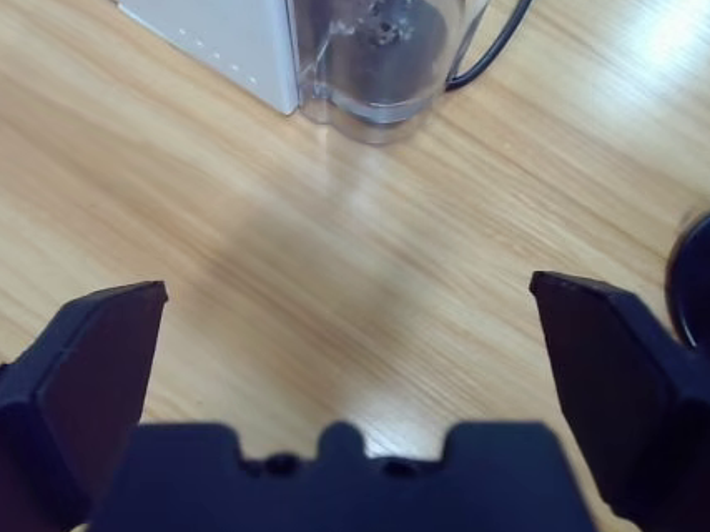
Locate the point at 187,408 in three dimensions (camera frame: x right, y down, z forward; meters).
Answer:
(-0.091, 0.077, 0.258)

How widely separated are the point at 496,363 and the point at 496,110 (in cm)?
15.0

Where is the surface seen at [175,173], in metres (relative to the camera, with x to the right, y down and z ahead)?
(-0.104, -0.053, 0.287)

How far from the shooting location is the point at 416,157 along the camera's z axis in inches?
11.70

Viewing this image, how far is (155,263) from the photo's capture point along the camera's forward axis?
27.5 centimetres

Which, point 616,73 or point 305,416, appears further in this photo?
point 616,73

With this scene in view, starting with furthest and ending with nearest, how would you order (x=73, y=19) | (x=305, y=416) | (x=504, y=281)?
(x=73, y=19), (x=504, y=281), (x=305, y=416)

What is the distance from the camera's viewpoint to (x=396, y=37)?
206mm

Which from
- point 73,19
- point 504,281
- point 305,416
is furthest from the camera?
point 73,19

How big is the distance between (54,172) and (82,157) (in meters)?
0.018

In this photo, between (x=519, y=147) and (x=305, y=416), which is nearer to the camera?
(x=305, y=416)

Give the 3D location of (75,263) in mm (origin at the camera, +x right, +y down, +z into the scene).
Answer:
(-156, -1, 272)

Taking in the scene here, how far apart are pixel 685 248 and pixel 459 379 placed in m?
0.149

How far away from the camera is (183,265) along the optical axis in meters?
0.276

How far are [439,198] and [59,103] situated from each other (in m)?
0.230

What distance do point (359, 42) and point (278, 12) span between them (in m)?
0.036

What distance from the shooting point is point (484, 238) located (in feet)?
0.947

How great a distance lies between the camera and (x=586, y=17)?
322 mm

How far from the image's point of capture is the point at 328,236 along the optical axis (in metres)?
0.284

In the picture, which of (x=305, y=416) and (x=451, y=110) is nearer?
(x=305, y=416)

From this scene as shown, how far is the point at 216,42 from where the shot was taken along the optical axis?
0.267 metres

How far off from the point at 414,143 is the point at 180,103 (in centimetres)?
14.0

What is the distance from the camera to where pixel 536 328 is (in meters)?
0.278
